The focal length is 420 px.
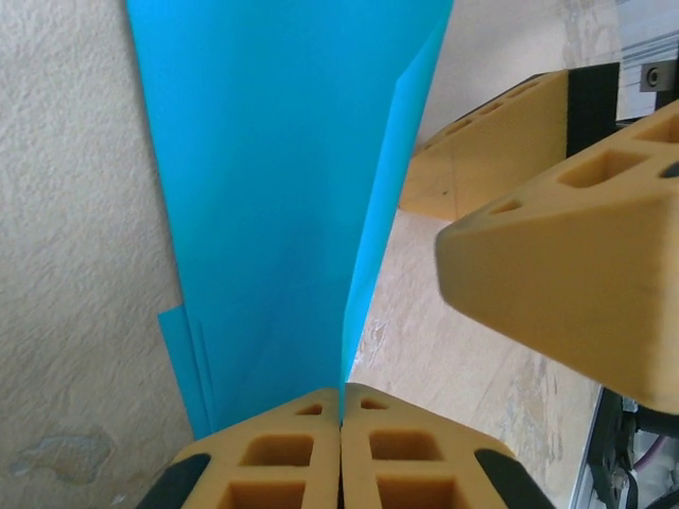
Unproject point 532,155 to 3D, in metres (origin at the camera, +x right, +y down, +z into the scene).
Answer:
(0.065, -0.032, 0.136)

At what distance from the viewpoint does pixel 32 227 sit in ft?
0.225

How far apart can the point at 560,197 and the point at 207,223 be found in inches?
2.57

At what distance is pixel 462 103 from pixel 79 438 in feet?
0.574

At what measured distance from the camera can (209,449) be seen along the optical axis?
6.5cm

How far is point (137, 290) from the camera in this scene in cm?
8.0

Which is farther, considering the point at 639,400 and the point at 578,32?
the point at 578,32

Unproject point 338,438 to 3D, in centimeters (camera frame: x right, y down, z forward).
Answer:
(0.1, 3.1, 6.8)

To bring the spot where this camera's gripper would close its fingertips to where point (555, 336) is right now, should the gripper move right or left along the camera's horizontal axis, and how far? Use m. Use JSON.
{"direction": "right", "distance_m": 0.034}

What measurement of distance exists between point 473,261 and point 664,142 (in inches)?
1.39

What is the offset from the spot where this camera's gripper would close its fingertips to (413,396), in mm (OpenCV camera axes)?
(27, 17, 53)

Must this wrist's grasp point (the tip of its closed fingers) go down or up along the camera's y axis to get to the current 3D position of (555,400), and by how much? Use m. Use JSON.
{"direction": "down", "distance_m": 0.059}

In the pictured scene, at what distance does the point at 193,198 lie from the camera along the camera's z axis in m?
0.084

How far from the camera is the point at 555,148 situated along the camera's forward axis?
0.136 metres

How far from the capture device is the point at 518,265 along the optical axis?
0.216 feet

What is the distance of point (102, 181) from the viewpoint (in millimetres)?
76

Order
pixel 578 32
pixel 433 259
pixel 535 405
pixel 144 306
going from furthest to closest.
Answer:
1. pixel 578 32
2. pixel 535 405
3. pixel 433 259
4. pixel 144 306

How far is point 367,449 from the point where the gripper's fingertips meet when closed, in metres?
0.030

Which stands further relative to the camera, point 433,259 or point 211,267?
point 433,259

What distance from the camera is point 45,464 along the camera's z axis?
6.9 centimetres

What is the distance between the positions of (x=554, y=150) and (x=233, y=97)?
0.106 m

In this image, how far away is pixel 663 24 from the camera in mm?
436

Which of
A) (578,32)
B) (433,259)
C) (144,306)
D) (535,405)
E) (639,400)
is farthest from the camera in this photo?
(578,32)

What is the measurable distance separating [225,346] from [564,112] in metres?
0.125

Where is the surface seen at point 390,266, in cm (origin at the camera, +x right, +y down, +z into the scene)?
(1.9, 0.5, 13.9)

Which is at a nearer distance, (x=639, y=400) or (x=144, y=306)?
(x=639, y=400)
